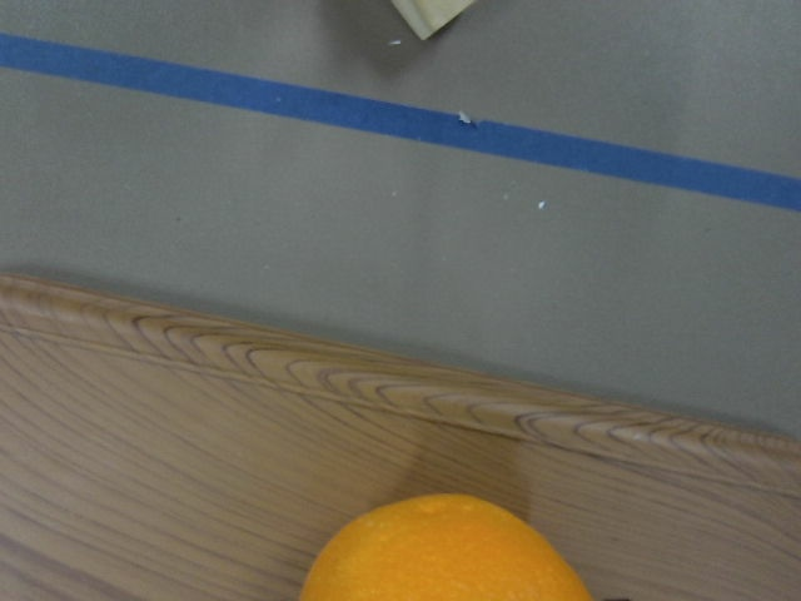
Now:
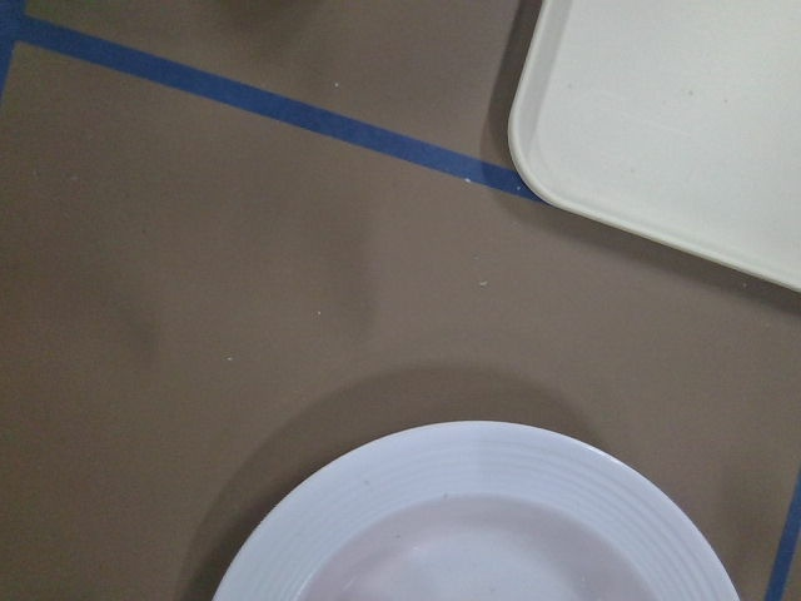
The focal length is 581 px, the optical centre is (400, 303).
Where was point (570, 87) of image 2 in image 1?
out of view
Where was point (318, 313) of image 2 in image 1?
out of view
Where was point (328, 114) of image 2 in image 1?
out of view
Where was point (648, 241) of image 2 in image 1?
out of view
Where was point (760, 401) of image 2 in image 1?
out of view
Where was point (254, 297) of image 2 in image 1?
out of view
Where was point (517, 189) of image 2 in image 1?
out of view
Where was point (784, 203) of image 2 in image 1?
out of view
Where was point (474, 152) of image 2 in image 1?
out of view
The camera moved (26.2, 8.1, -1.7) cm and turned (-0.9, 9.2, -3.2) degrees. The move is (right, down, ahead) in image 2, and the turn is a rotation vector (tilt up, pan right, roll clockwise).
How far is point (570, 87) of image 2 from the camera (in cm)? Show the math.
In image 1: out of view, so can't triangulate
Depth by eye ≈ 26.7 cm
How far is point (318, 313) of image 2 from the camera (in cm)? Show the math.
In image 1: out of view, so can't triangulate
Depth by eye ≈ 25.5 cm
